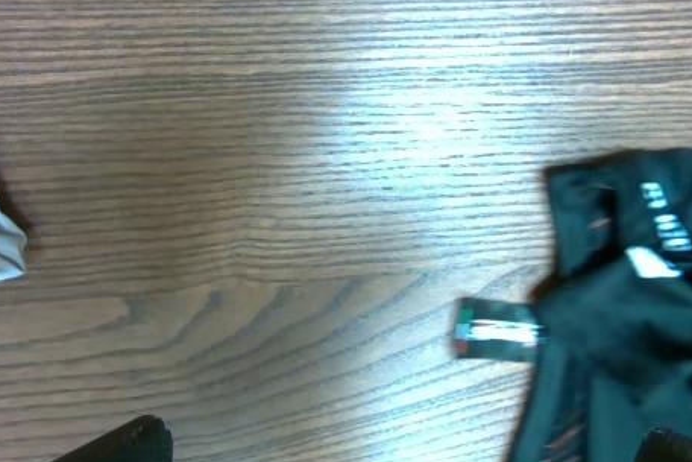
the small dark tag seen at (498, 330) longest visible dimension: 43 millimetres
